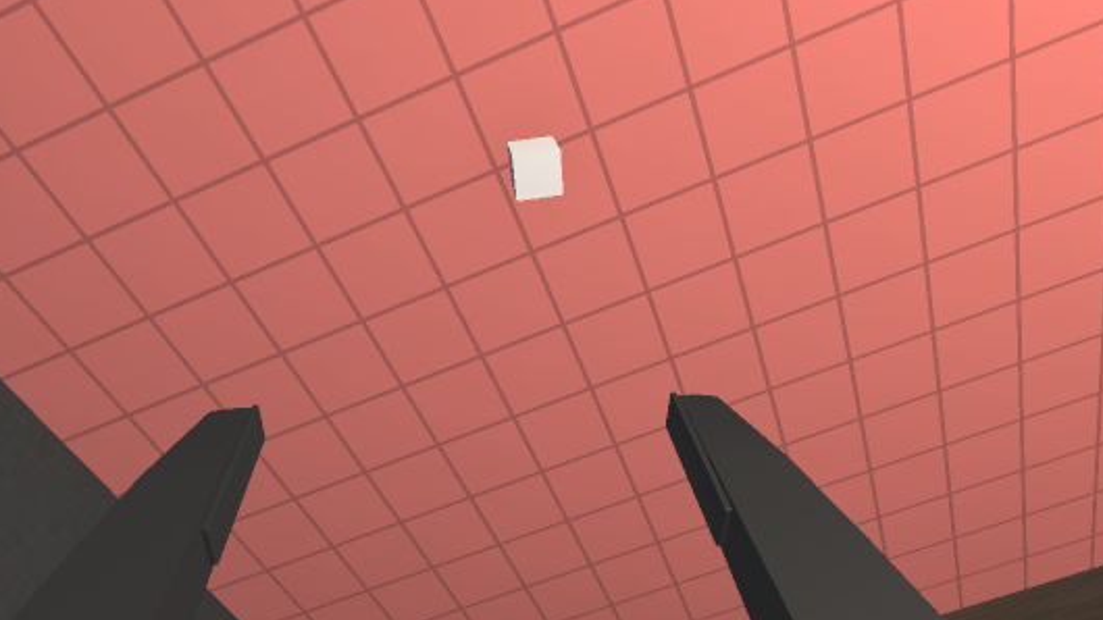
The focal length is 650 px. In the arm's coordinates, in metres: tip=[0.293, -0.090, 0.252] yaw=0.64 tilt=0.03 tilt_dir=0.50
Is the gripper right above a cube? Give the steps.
Cube: pixel (535, 167)
Spot straight below the gripper: (444, 99)
Error right in the picture ≈ 0.048 m
Error up in the picture ≈ -0.031 m
Picture right, in the arm's axes = (cos(yaw), sin(yaw)) = (cos(0.64), sin(0.64)) = (0.802, 0.597)
Picture up, in the arm's axes = (-sin(yaw), cos(yaw)) = (-0.597, 0.802)
Move = error right × picture right + error up × picture up = 0.048 × (0.802, 0.597) + (-0.031) × (-0.597, 0.802) = (0.057, 0.004) m
Target = tip + move = (0.293, -0.090) + (0.057, 0.004) = (0.350, -0.086) m
Distance to move = √(0.057² + 0.004²) = 0.057 m
Lined up (within 0.02 m)? 0.057 ≥ 0.02, so no
